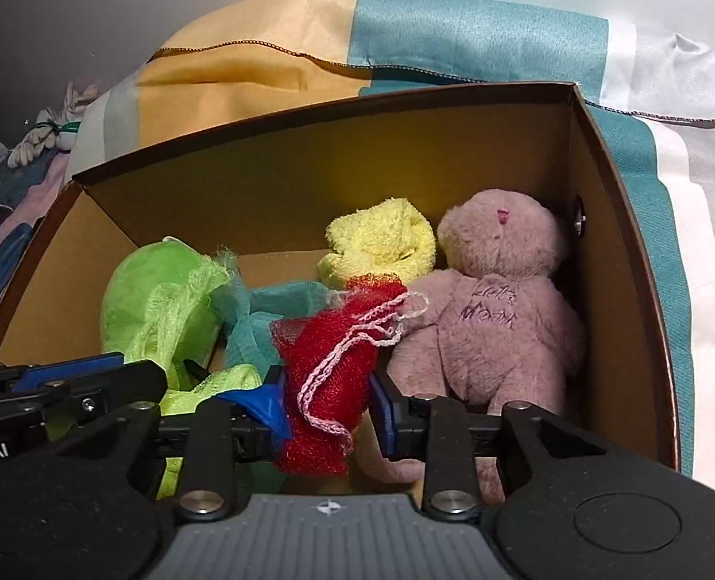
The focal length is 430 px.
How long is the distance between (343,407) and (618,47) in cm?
36.6

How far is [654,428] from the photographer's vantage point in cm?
9.0

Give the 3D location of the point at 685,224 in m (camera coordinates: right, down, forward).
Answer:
(0.213, -0.040, 0.214)

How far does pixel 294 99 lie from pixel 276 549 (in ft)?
1.227

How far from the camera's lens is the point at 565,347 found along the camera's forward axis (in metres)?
0.179

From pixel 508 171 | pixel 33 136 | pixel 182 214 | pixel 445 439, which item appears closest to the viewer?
pixel 445 439

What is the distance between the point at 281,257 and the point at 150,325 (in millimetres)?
110

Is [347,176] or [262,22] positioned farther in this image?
[262,22]

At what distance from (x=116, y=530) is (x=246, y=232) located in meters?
0.256

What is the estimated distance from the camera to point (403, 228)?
231mm

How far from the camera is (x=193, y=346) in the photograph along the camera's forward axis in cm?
22.9

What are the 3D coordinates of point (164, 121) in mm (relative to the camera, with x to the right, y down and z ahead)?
(-191, -167, 372)

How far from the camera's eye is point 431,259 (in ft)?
0.769

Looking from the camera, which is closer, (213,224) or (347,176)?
(347,176)

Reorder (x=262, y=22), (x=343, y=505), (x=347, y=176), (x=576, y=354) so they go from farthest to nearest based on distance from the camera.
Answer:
(x=262, y=22)
(x=347, y=176)
(x=576, y=354)
(x=343, y=505)

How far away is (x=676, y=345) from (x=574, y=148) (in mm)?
121

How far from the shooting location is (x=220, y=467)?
0.063m

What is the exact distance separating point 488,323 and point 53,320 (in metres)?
0.267

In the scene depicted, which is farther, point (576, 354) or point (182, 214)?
point (182, 214)

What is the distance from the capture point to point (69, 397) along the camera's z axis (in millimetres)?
106

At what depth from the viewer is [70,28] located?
44.5cm

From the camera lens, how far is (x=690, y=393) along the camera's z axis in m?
0.170

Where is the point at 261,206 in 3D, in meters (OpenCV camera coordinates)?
(-0.061, -0.052, 0.262)
